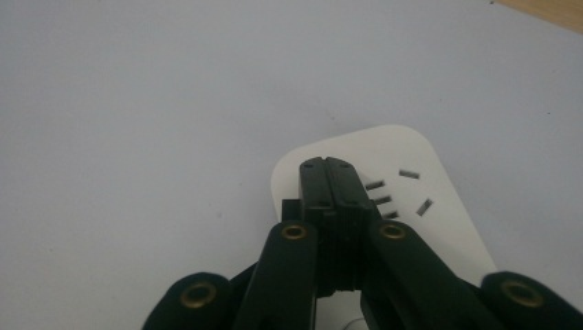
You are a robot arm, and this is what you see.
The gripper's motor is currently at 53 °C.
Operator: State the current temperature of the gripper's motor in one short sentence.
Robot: The gripper's motor is at 53 °C.
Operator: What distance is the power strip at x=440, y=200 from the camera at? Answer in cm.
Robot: 10.9 cm
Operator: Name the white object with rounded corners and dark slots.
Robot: Power strip
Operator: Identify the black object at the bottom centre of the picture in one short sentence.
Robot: It is a robot gripper.
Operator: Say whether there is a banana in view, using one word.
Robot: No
